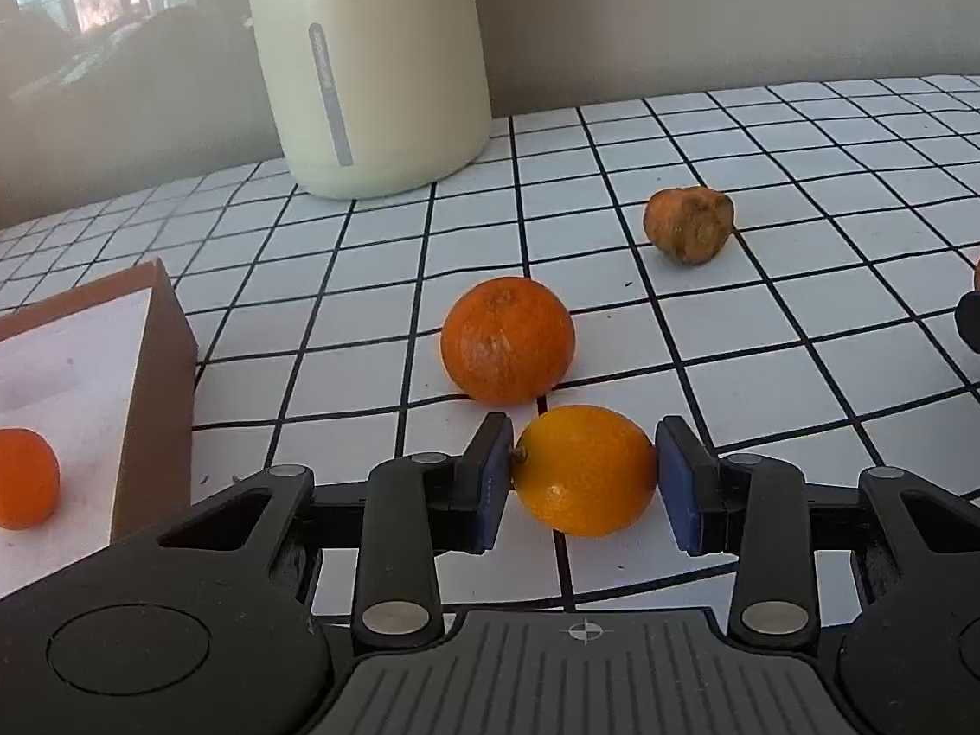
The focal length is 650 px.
the darker mandarin real width = 42 mm
farther from camera (the darker mandarin vs the yellow-orange citrus fruit) = The darker mandarin
shallower of the brown cardboard box and the tall cream thermos jug = The brown cardboard box
